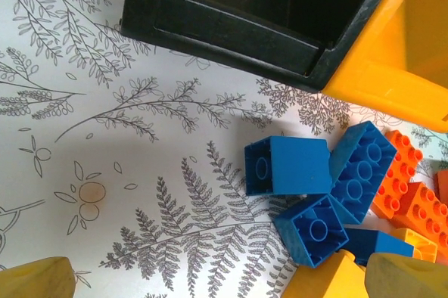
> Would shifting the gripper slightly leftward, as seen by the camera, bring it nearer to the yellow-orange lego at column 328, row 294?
No
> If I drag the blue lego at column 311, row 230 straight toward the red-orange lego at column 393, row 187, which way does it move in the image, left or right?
Right
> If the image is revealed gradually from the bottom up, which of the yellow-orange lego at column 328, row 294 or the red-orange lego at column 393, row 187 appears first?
The yellow-orange lego
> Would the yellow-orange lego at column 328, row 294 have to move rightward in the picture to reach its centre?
No
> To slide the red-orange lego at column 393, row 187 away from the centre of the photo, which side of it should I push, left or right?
Left
